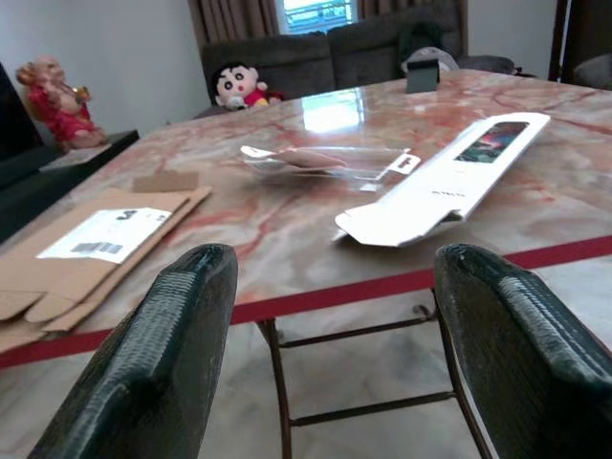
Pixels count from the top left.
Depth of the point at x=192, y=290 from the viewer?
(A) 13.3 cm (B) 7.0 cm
B
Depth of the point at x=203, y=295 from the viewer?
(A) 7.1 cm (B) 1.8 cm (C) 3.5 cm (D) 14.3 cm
A
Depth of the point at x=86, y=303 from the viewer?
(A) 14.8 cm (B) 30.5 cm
B
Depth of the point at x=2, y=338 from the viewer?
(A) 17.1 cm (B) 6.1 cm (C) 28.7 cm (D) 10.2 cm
C
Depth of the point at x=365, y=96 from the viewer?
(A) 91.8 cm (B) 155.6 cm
A
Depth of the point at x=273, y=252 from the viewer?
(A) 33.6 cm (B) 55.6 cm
A
